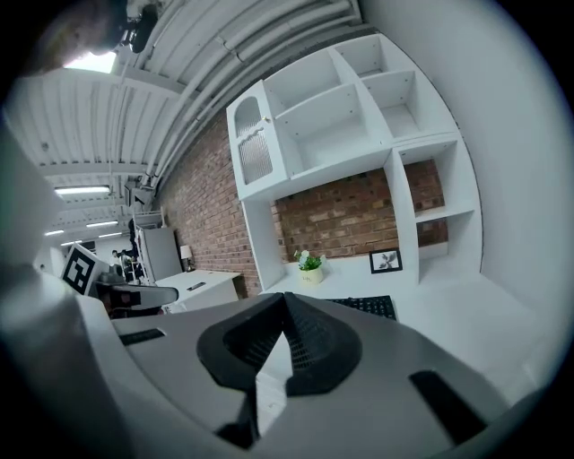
Prompt: What's the 3D distance the spot at 161,212 to the keyboard at 369,306 in mm? No need to be exact.
Response: 3479

Prompt: Say the depth of the keyboard at 369,306. Report lengths in mm. No need to be exact.
Response: 339

Prompt: The spot at 318,249 is how far from the camera in mm? No need to be exact.
Response: 846

Prompt: camera to the spot at 295,271 distance pls
Report lengths in mm. No need to be exact.
Response: 851

Prompt: Give the depth of the spot at 328,167 relative to the camera. Report lengths in mm. No need to be exact.
Response: 477

Prompt: does the camera sit more than 3800 millimeters from the spot at 161,212
Answer yes or no.
Response: no

Prompt: How much farther from the viewer is the spot at 195,279 than the spot at 247,212 in mm? No need to be exact.
Response: 516

